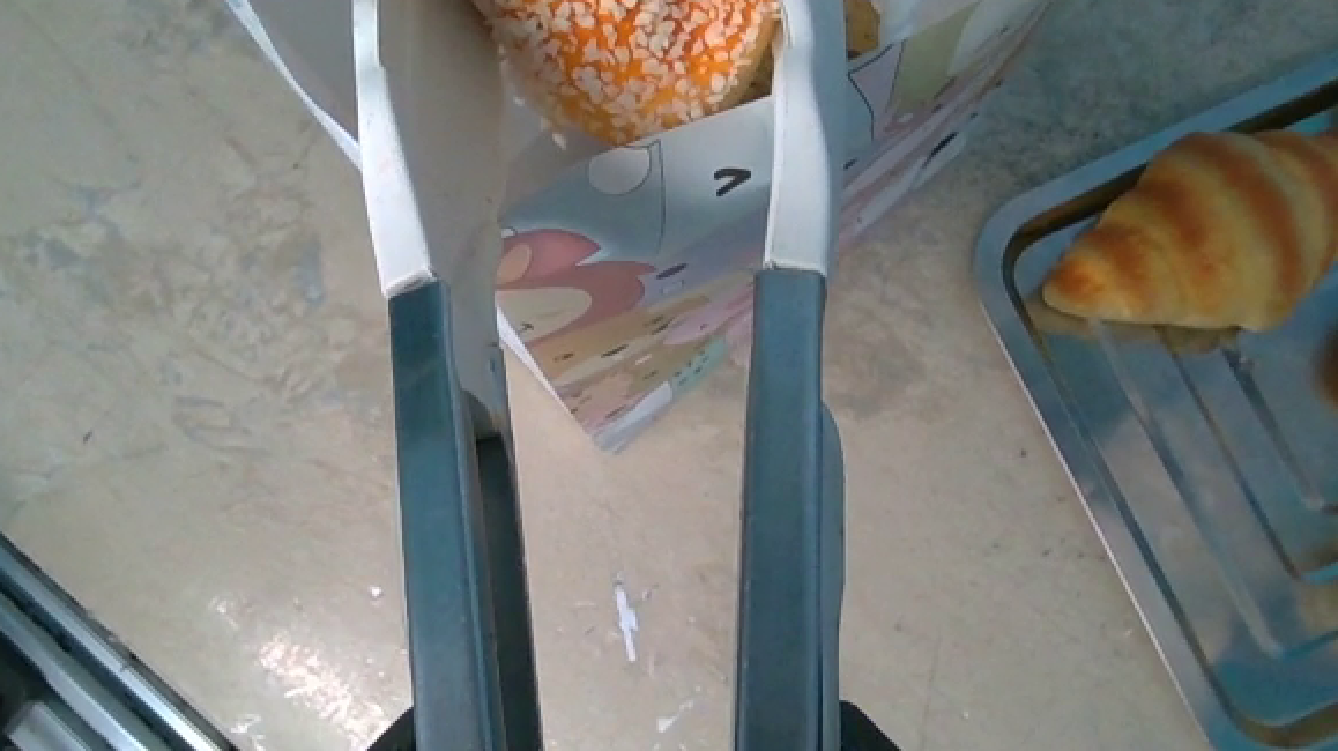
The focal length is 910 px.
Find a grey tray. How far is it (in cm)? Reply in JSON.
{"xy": [1205, 451], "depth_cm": 37.5}
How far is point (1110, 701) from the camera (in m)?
0.369
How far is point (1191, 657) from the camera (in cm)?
36.6
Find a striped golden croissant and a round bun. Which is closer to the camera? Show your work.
Striped golden croissant: at (1235, 220), depth ≈ 33.8 cm
Round bun: at (629, 8), depth ≈ 11.8 cm
Compare the depths: 11.8 < 33.8
Closer to the camera: round bun
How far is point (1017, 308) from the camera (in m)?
0.386
